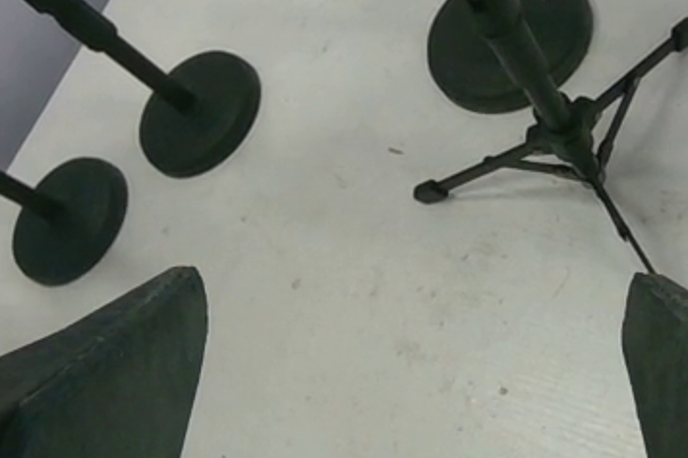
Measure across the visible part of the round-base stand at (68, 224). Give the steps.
Physical size ≈ 10.7 cm
Edge pixels: (33, 280), (107, 165)
Size in pixels = sqrt((107 - 33)^2 + (280 - 165)^2) = 137 px
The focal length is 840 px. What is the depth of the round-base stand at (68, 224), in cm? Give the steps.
Distance = focal length * physical size / size in pixels = 840 * 10.7 / 137 = 65.6 cm
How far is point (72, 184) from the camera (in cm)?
68.6
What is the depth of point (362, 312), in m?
0.525
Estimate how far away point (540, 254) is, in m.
0.489
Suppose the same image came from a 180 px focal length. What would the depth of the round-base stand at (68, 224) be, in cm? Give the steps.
Distance = focal length * physical size / size in pixels = 180 * 10.7 / 137 = 14.1 cm
